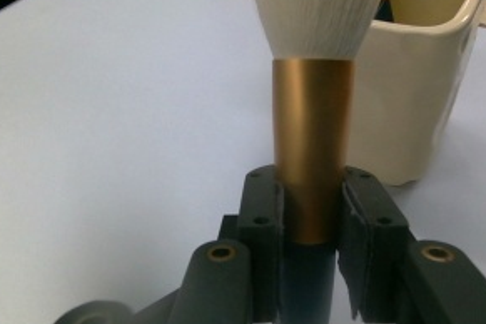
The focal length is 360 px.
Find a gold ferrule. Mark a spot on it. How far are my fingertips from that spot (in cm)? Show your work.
Where the fingertips would meet: at (303, 202), depth ≈ 11.2 cm
Gold ferrule: at (311, 81), depth ≈ 7.9 cm
Forward = object depth − fingertip depth = 7.9 − 11.2 = -3.3 cm
Right of the fingertips ≈ -0.1 cm
Down from the fingertips ≈ -2.9 cm
Total distance = √(forward² + right² + down²) = √((-3.3)² + (-0.1)² + (-2.9)²) = 4.4 cm
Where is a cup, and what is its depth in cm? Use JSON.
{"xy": [415, 54], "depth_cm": 14.6}
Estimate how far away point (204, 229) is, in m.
0.23
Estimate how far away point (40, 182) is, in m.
0.27
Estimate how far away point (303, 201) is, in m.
0.09
